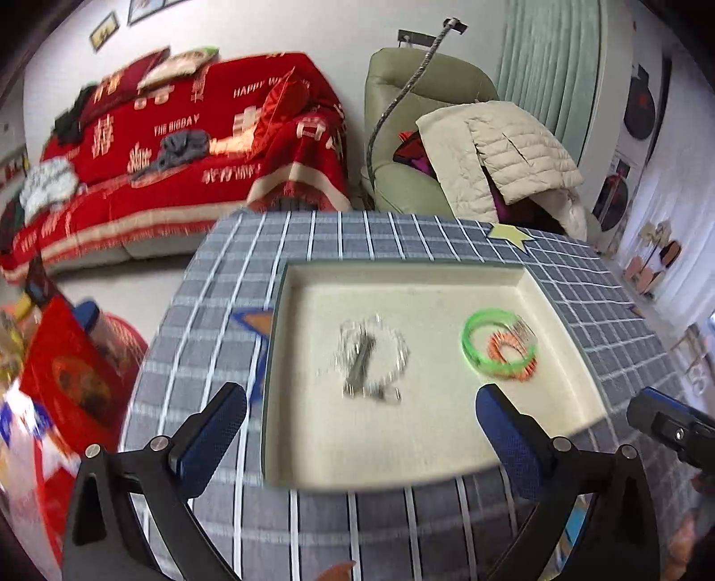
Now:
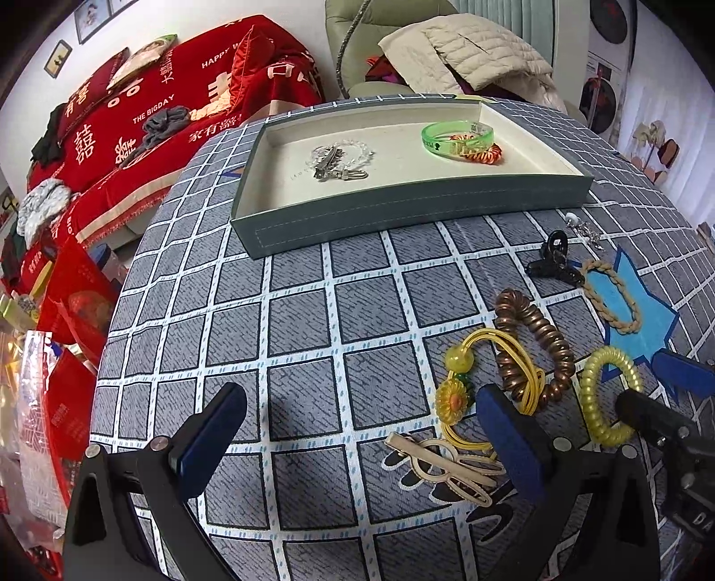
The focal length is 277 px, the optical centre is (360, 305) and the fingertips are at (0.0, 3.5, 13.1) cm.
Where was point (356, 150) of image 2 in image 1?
[390, 343]
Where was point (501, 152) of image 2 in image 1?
[537, 365]
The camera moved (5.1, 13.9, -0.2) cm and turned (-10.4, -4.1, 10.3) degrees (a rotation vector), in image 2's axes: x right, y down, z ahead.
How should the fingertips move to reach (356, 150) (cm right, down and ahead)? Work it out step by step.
Match in image 1: (390, 343)
Lens distortion: too large to triangulate
Depth ≈ 24.9 cm
Right of the camera ≈ -0.4 cm
Down from the camera ≈ -15.7 cm
Offset = (right, down, depth) - fingertips = (-0.4, -15.7, 24.9) - (0.0, 3.5, 13.1) = (-0.4, -19.2, 11.8) cm
Would the fingertips close on that exact spot? no
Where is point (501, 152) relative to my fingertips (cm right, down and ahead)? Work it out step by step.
Match in image 1: (537, 365)
Lens distortion: too large to triangulate
Depth ≈ 21.9 cm
Right of the camera ≈ 14.1 cm
Down from the camera ≈ -15.3 cm
Offset = (right, down, depth) - fingertips = (14.1, -15.3, 21.9) - (0.0, 3.5, 13.1) = (14.1, -18.8, 8.8) cm
Would the fingertips close on that exact spot? no
